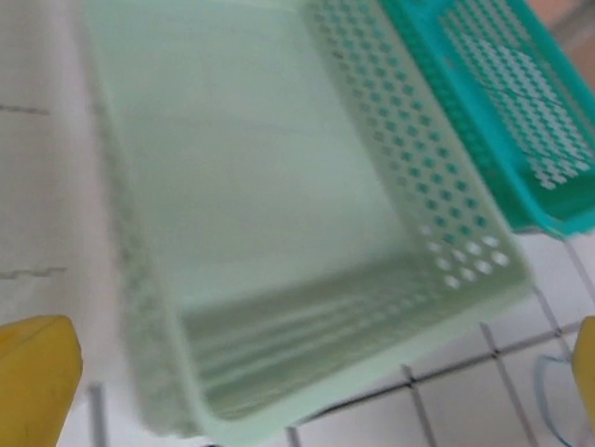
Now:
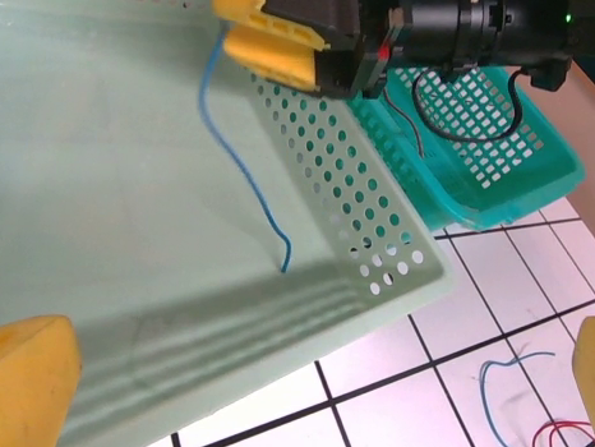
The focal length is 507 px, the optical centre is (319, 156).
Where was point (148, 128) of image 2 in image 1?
[252, 113]
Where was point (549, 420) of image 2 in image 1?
hidden
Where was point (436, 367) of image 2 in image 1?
[497, 359]
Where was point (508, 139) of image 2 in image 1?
[576, 142]
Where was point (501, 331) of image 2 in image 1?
[554, 329]
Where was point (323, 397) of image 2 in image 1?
[404, 377]
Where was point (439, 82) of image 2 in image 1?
[511, 75]
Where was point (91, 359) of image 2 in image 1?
[214, 328]
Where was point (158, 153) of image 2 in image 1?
[261, 139]
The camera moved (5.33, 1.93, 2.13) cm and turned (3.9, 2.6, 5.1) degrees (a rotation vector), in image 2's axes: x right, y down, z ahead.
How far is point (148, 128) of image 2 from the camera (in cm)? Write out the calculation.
Match in image 1: (252, 113)
Lens distortion: small
With the camera's turn undone = (252, 113) rotated by (-3.9, -2.6, -5.1) degrees = (227, 155)
Parallax in x = 227 − 148 = 79 px
Pixels from centre = 227 − 319 = -92 px
Depth = (focal length × move right − pixels from centre × move ahead) ÷ parallax = (507 × 5.33 − (-92) × 2.13) ÷ 79 = (2702.31 − (-195.96)) ÷ 79 = 2898.27 ÷ 79 = 36.7 cm
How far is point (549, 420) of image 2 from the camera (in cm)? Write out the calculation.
Match in image 1: hidden, so can't triangulate
Depth ≈ 40.3 cm
